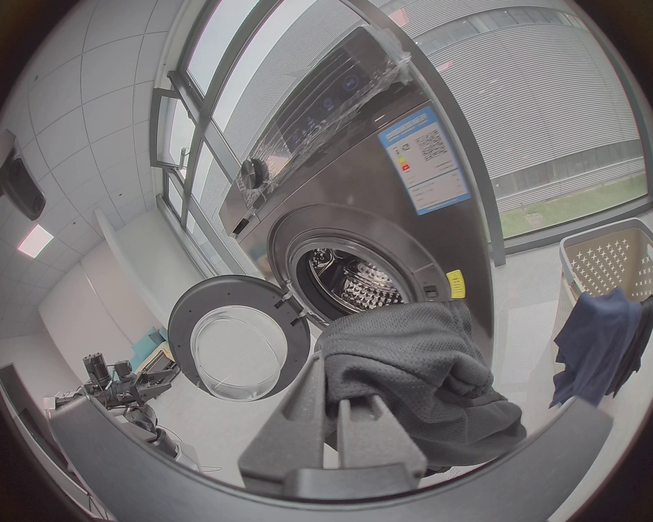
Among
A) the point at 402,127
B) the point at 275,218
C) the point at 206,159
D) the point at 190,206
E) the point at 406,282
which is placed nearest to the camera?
the point at 402,127

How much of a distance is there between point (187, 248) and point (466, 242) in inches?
170.74

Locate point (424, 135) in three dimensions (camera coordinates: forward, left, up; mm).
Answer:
(146, -102, 130)

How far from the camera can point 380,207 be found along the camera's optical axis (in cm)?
22.5

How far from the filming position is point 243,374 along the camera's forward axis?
47.7 cm

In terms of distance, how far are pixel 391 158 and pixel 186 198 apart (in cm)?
319.1

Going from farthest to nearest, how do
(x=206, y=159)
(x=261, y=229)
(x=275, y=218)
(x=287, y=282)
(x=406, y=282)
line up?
(x=206, y=159) > (x=287, y=282) > (x=261, y=229) > (x=275, y=218) > (x=406, y=282)

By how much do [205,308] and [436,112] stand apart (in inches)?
23.93

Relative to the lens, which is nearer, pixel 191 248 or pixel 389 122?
pixel 389 122

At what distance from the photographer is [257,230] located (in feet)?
1.37

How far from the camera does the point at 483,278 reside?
193 millimetres

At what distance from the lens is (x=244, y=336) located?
467mm

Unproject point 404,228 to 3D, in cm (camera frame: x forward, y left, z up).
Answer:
(22.4, -10.4, 4.3)

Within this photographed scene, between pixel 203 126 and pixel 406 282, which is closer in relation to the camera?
pixel 406 282

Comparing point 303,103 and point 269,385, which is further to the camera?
point 269,385

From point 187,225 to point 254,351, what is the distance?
3828 millimetres

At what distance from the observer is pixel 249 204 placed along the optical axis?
35.7 cm

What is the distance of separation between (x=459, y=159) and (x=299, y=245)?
0.31 metres

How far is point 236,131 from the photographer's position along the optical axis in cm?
117.6

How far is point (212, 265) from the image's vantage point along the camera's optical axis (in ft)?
11.35

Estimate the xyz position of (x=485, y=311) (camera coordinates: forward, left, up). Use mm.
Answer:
(215, -253, -82)

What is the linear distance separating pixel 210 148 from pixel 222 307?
1.56m

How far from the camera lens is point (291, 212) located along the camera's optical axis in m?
0.32
